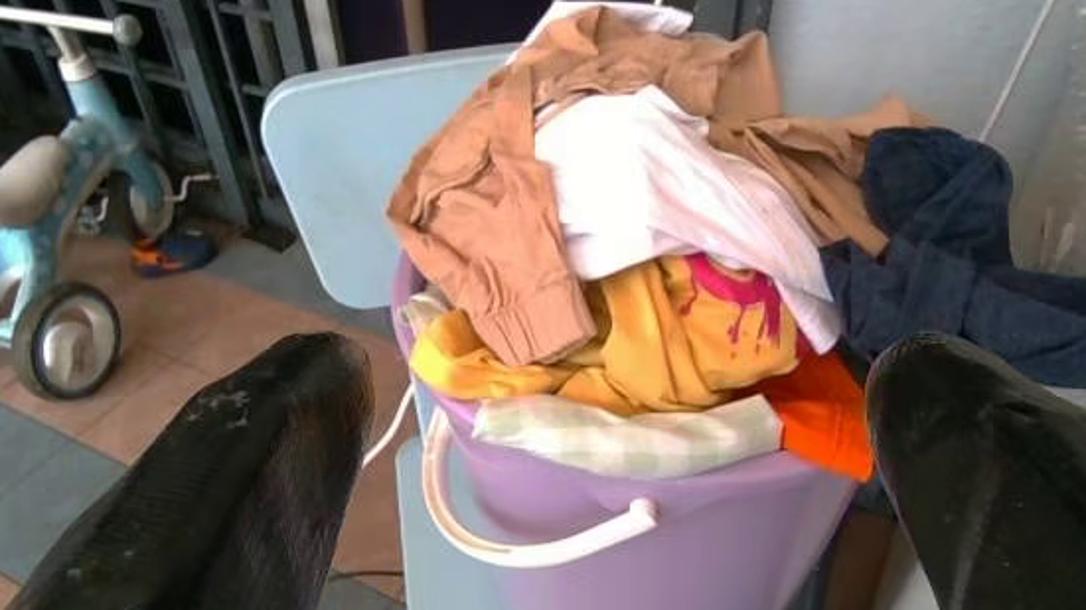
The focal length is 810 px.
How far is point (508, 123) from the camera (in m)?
0.432
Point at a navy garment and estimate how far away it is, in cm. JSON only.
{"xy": [946, 275], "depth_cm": 36.5}
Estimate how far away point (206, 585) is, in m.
0.061
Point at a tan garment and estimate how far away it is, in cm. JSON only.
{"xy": [472, 214], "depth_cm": 41.7}
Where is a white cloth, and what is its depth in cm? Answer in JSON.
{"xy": [648, 190], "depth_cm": 36.6}
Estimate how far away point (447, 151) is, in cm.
46.3
